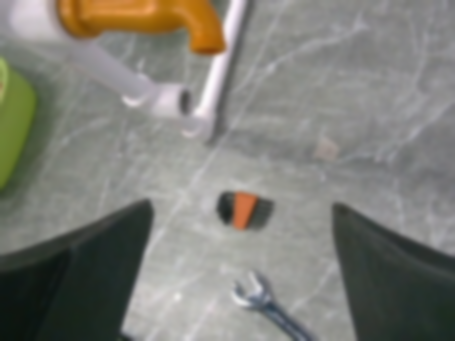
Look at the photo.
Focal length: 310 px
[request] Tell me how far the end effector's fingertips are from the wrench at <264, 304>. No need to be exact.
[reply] 30 cm
